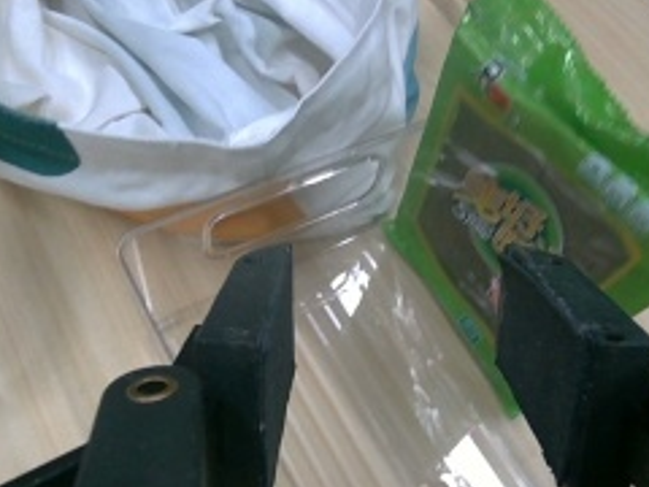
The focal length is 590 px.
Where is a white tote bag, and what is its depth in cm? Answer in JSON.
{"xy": [128, 68], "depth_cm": 32.9}
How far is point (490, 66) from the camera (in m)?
0.19
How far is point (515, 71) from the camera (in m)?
0.19
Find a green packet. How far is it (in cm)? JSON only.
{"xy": [542, 174], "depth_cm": 19.1}
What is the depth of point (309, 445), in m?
0.25
